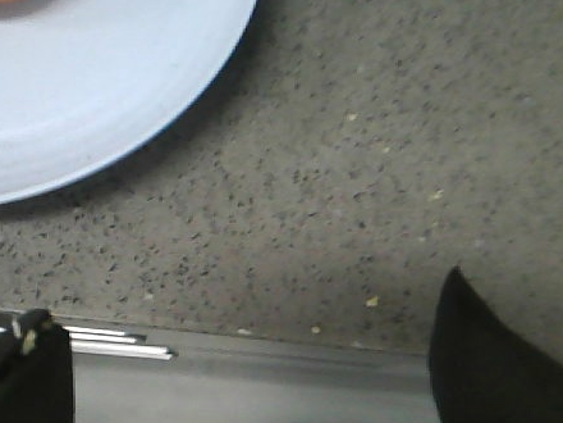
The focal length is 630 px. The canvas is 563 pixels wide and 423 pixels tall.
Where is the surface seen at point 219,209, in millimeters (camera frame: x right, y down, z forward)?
(-23, -1, 236)

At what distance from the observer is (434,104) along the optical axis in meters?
0.253

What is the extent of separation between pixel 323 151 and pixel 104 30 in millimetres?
105

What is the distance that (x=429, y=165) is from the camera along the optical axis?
0.804ft

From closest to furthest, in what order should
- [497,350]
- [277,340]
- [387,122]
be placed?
[497,350]
[277,340]
[387,122]

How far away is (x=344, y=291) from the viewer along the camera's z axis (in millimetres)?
229

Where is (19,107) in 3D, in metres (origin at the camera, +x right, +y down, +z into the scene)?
(-0.104, -0.041, 0.244)

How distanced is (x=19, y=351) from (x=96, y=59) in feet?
0.597

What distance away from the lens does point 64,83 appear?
0.813 feet

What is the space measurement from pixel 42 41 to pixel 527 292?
21.2 cm

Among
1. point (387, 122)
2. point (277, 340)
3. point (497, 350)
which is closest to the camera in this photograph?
point (497, 350)

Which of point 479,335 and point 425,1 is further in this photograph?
point 425,1

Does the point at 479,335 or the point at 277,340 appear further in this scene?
the point at 277,340

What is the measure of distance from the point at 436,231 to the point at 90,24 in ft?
0.535

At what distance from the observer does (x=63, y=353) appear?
4.35 inches

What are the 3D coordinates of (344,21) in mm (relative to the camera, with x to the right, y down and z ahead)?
(26, -80, 263)

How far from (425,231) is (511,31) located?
0.095 metres

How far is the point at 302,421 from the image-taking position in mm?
221

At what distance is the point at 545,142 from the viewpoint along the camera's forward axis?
250 millimetres

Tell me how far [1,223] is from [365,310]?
138 millimetres

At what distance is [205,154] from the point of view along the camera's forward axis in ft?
0.797

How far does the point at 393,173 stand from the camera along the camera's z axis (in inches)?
9.58

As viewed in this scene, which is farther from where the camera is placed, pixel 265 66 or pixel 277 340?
pixel 265 66
